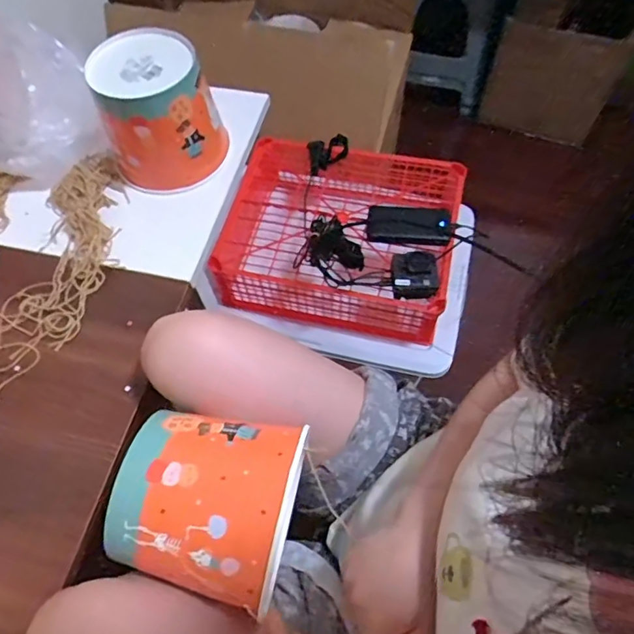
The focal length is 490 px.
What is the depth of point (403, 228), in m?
0.943
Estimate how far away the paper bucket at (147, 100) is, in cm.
63.0
